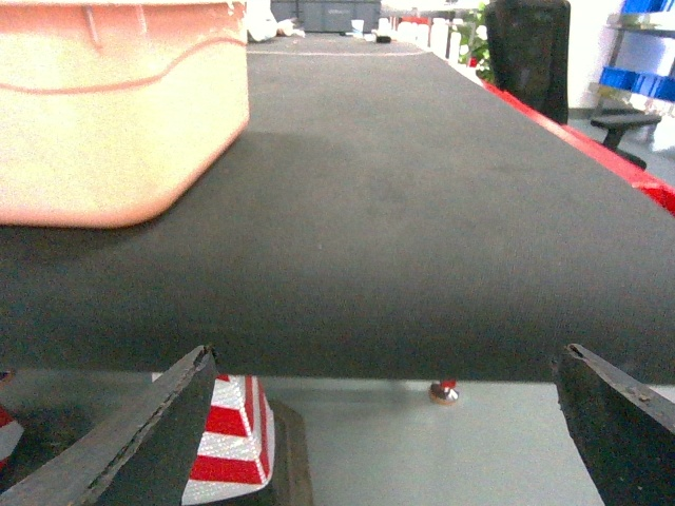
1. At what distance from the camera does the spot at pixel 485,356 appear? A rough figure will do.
23 cm
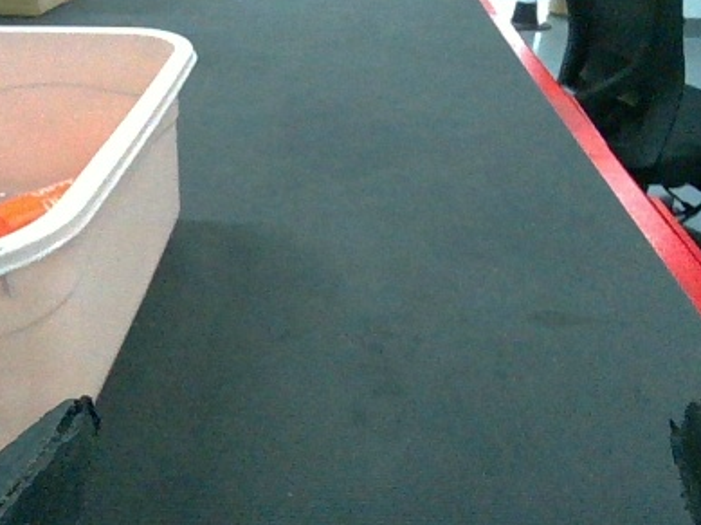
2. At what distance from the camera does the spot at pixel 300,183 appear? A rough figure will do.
67 cm
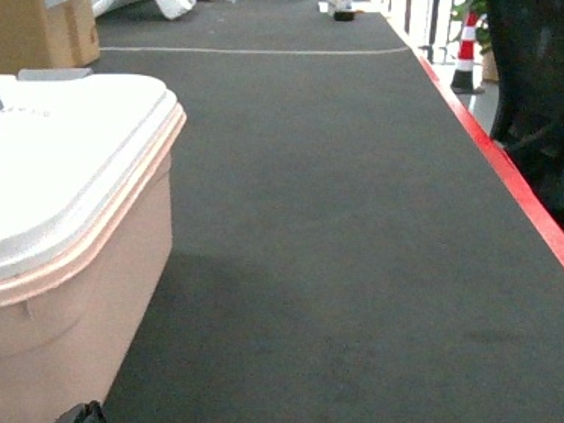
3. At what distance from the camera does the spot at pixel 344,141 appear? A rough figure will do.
93 cm
